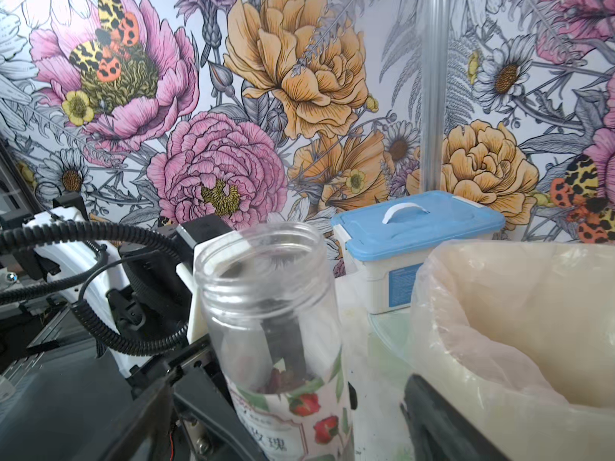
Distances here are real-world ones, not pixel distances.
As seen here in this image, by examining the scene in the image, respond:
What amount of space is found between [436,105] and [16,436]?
3.837ft

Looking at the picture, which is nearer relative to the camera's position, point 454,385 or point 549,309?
point 454,385

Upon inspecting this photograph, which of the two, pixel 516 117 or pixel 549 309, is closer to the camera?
pixel 549 309

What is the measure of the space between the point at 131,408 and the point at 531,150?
70.8 centimetres

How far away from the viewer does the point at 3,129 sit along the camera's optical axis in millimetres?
485

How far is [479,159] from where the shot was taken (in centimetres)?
65.2

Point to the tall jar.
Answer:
(270, 319)

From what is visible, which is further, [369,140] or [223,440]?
[369,140]

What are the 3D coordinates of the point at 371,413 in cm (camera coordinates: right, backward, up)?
(10.5, -42.7, -28.4)

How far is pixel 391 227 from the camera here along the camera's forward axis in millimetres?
603

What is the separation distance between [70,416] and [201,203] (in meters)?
0.499

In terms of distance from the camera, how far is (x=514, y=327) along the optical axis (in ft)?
1.161

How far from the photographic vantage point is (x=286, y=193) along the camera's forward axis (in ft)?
2.275

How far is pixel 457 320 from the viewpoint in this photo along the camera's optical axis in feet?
0.782

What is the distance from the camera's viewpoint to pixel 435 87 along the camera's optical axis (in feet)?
2.303

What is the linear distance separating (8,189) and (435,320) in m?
0.825

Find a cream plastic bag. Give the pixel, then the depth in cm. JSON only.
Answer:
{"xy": [522, 319], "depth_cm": 34.9}

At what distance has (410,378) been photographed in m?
0.093

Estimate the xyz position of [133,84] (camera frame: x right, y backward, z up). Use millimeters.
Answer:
(-368, -525, 286)
